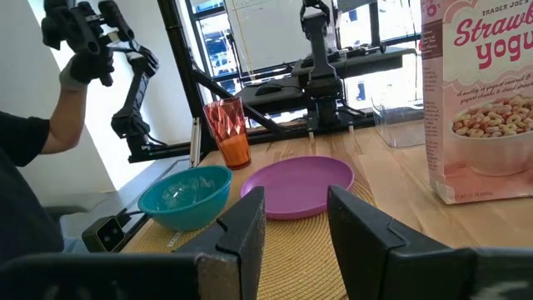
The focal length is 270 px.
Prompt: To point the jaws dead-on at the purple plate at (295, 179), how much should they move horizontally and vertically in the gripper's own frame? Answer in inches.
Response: It's 1.3 in right and 6.9 in down.

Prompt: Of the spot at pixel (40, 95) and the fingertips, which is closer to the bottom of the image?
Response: The fingertips are nearer the bottom of the image than the spot at pixel (40, 95).

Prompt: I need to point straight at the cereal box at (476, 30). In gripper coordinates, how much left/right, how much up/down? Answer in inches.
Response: The gripper should go 8.0 in right and 3.0 in up.

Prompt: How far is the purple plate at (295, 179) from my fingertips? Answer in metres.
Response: Close to 0.407 m.

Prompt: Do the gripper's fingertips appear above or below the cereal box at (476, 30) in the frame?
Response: The gripper's fingertips appear below the cereal box at (476, 30) in the frame.

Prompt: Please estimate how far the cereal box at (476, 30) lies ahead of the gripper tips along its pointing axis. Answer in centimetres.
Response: Around 21.4 cm forward.

